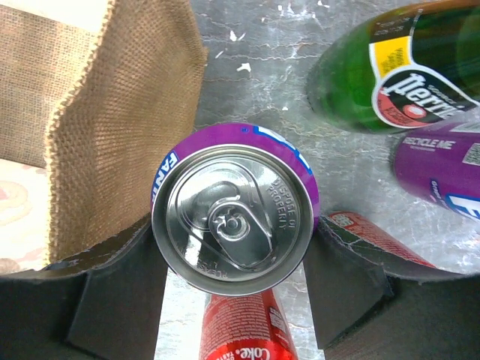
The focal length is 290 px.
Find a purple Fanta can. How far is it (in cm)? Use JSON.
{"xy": [235, 202], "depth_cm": 10.1}
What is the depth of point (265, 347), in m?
0.165
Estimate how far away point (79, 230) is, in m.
0.109
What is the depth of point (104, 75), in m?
0.097
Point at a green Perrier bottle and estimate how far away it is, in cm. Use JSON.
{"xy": [403, 73], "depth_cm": 12.1}
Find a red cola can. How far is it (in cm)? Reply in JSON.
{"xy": [245, 328], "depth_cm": 17.7}
